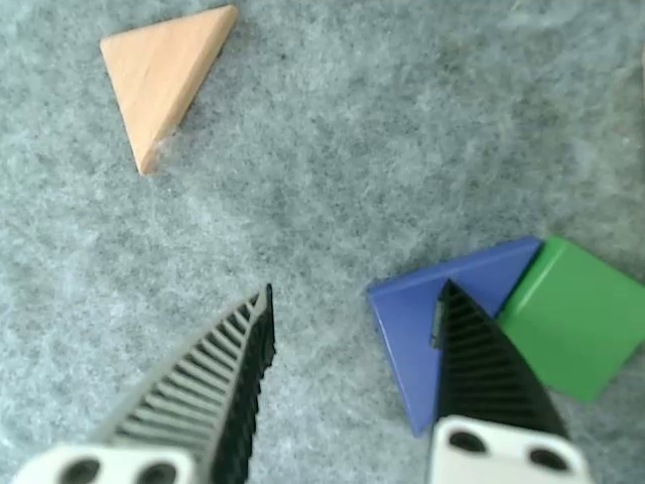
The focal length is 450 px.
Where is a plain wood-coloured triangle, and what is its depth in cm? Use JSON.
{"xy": [157, 63], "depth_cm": 11.5}
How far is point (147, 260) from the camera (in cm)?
13.7
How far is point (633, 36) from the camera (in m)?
0.114
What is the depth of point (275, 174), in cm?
12.8
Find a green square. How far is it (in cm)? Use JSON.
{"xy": [571, 317], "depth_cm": 12.2}
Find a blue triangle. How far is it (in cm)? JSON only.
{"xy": [404, 301], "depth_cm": 12.6}
